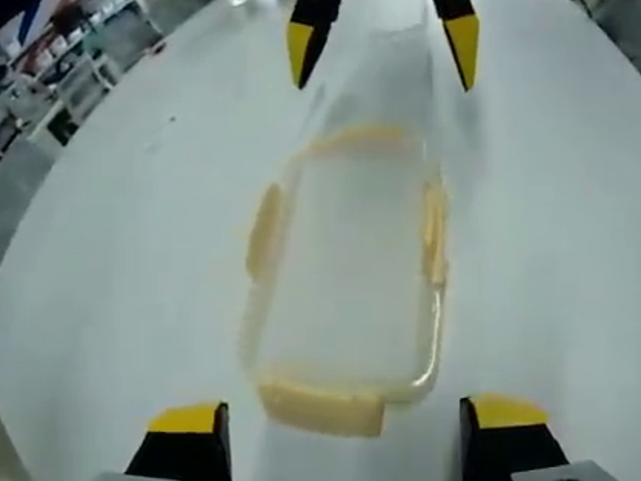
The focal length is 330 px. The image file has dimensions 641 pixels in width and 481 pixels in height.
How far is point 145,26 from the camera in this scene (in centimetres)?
165.3

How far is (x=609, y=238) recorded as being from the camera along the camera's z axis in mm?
141

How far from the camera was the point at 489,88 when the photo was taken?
240 mm

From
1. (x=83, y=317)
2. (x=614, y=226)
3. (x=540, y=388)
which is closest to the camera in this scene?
(x=540, y=388)

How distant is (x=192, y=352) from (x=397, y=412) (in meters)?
0.139

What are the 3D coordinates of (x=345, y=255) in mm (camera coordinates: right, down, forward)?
(15, 9, 200)

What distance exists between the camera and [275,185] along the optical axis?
0.256 meters

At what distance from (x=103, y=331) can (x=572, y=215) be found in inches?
15.13

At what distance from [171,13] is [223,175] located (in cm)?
144.1

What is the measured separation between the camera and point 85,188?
17.57 inches

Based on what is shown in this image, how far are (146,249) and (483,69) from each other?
1.197 ft

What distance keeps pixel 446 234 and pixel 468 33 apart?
132 mm

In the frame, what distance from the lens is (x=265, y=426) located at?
0.525 ft

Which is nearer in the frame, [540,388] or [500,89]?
[540,388]

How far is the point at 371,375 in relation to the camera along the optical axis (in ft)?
0.513

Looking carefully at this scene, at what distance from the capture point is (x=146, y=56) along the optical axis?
0.895 metres

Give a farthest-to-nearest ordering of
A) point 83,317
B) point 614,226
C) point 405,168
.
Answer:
point 83,317, point 405,168, point 614,226

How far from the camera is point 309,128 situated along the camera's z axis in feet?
0.929

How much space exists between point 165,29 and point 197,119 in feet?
4.365

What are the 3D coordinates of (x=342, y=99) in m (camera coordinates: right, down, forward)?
(0.019, -0.136, 0.293)

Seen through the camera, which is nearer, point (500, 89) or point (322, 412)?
point (322, 412)

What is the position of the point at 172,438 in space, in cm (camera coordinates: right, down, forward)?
(-4.6, 5.9, 7.8)
